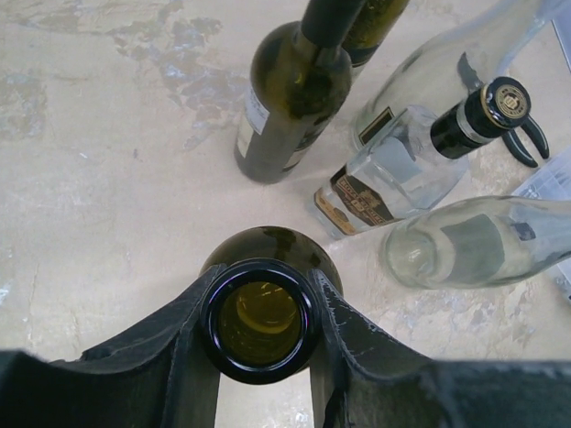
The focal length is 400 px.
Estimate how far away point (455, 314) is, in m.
0.47
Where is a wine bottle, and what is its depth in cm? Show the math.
Location: (492, 239)
Edges: (524, 199), (531, 275)
Span in the image = sqrt((531 - 524)^2 + (275 - 199)^2) = 76 px
Actual span: about 5.8 cm
Depth = focal length * actual span / span in the image = 400 * 5.8 / 76 = 30.5 cm
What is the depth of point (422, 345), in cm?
45.8
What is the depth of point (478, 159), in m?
0.52
